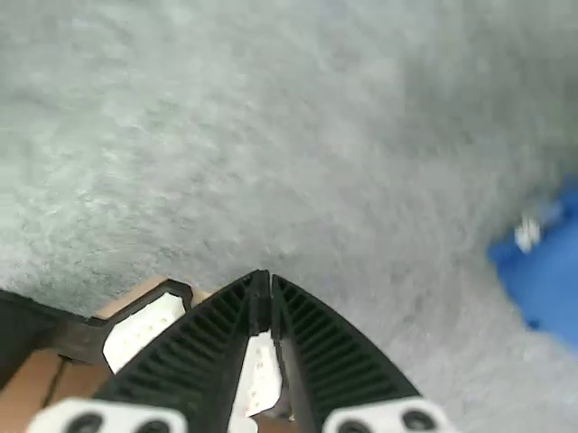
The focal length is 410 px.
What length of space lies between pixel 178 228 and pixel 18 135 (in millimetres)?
85

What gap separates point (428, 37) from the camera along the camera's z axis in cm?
15.8

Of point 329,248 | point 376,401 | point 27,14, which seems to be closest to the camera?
point 376,401

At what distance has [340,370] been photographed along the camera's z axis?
0.091 metres

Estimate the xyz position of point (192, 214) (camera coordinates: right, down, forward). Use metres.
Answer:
(-0.054, -0.001, 0.208)

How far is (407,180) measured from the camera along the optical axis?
0.623 ft

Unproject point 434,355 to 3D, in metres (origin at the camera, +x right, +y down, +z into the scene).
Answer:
(0.083, 0.085, 0.248)

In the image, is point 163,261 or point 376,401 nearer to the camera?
point 376,401

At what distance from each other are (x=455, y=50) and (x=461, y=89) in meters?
0.016

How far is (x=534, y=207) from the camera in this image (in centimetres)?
19.1

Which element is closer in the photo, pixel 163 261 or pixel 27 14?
pixel 27 14

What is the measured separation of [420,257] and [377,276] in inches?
0.97

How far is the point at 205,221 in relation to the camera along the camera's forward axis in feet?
0.687

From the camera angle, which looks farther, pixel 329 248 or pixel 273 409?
pixel 273 409

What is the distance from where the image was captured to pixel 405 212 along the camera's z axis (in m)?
0.199

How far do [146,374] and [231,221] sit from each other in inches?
4.96

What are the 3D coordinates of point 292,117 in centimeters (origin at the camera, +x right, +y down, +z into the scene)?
(-0.3, -4.4, 17.8)

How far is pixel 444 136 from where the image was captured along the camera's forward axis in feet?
0.583

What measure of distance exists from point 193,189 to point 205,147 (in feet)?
0.078

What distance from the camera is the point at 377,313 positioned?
0.767 feet

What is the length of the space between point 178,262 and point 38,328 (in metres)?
0.099

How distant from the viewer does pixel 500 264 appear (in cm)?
19.7

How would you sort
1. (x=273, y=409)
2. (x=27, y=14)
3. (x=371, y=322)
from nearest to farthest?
(x=27, y=14) < (x=371, y=322) < (x=273, y=409)
